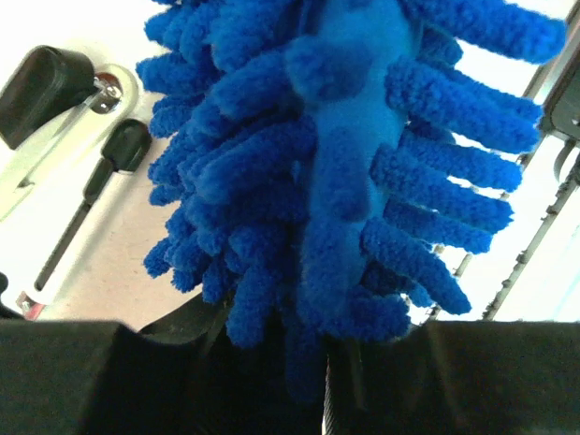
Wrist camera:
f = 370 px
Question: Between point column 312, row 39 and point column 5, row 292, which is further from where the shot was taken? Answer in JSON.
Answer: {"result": "point column 5, row 292"}

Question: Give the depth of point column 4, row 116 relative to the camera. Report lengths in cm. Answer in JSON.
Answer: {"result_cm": 20.9}

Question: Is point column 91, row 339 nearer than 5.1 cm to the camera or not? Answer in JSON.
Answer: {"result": true}

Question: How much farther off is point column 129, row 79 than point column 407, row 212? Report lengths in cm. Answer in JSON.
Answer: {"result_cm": 16.4}

